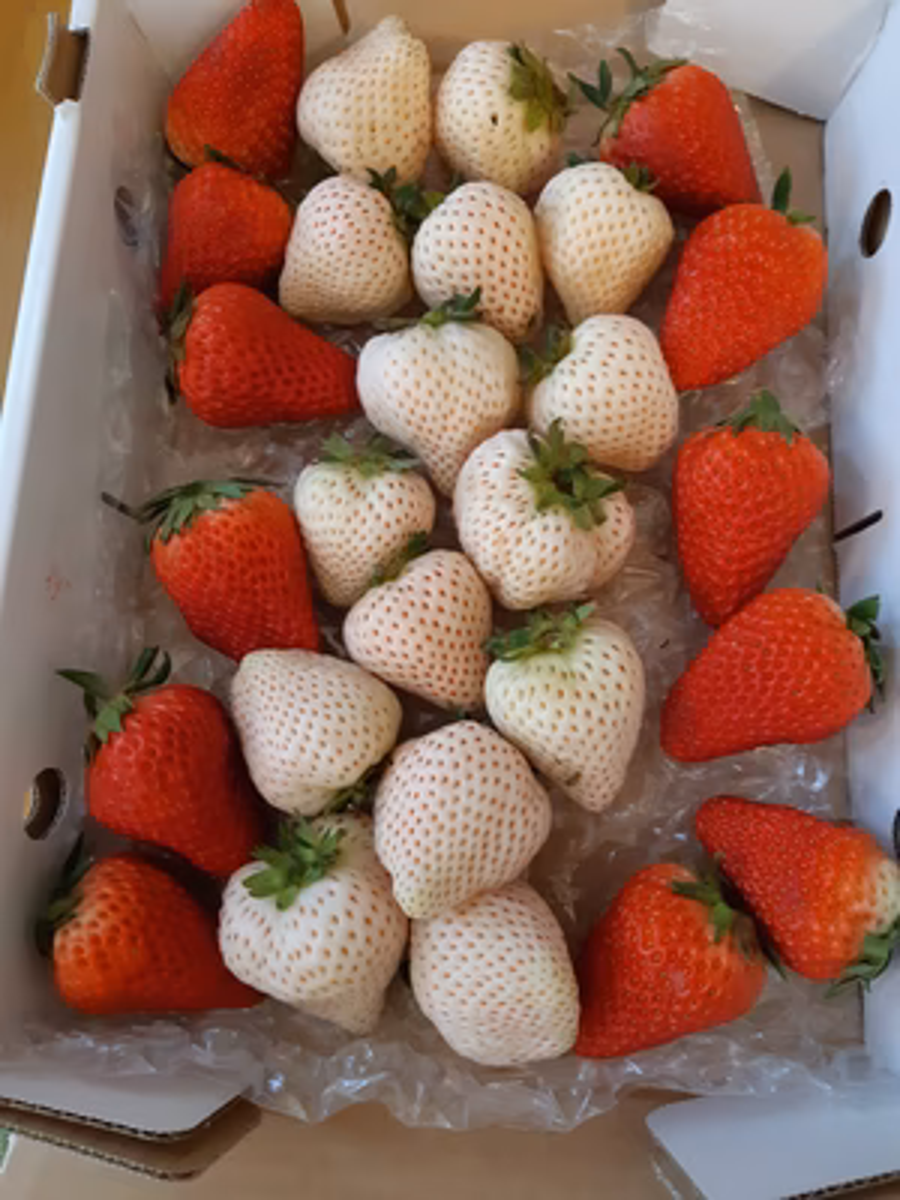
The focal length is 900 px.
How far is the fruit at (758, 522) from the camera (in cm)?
26.6
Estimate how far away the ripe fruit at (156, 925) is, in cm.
23.5
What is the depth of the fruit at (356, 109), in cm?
30.1
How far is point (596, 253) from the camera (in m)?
0.257
